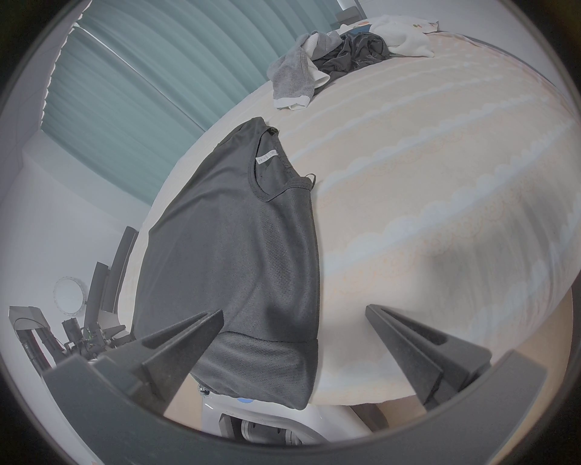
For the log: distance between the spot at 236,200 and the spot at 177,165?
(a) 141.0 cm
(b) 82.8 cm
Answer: a
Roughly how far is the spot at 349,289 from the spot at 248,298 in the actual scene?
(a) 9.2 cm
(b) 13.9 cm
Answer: a
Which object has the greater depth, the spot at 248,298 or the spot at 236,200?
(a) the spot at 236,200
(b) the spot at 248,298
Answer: a
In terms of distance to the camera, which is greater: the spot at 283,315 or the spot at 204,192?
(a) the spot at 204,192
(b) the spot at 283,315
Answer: a
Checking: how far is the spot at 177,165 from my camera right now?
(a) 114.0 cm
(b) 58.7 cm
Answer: a
